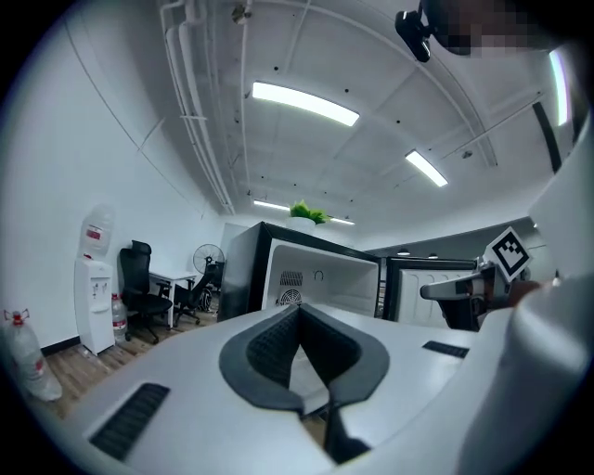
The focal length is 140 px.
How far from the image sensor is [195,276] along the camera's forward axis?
2.208 m

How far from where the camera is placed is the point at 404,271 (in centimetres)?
35.7

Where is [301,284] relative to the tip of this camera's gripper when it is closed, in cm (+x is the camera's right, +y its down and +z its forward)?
(0.6, 11.5, 36.8)

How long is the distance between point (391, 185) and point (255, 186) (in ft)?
13.489

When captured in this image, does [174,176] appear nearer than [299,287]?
No

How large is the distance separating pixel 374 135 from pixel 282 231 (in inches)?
124.69

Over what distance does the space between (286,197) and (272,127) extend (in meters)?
2.634

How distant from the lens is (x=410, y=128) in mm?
1753

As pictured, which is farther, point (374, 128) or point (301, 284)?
point (374, 128)

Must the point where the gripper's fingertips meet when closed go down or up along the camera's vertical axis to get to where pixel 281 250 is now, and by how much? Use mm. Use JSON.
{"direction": "up", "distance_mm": 31}

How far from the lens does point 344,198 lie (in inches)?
176.85

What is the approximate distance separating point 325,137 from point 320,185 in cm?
162.1

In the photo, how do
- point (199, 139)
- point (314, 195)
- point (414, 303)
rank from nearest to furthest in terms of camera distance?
point (414, 303), point (199, 139), point (314, 195)

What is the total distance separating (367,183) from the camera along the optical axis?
360.5 cm

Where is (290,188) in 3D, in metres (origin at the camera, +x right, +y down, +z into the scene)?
(-0.199, -1.528, 4.311)

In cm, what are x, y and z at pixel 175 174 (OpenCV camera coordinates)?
(-207.0, -105.8, 183.1)

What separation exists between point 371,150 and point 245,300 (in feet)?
11.488

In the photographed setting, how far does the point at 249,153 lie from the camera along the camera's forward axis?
117.33 inches

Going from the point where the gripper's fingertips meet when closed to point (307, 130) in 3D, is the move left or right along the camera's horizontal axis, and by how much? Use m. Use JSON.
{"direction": "right", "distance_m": 0.195}

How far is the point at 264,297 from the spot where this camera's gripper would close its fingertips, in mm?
104

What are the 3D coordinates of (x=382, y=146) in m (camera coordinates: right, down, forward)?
(1.782, -1.892, 2.349)

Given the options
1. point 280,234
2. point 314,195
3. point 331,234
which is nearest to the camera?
point 280,234

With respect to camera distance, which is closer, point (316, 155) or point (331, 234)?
point (316, 155)

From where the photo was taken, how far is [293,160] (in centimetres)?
315.1

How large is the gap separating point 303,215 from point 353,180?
12.528 ft

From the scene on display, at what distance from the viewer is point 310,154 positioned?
9.646 ft

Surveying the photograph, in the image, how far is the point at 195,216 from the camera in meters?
2.805
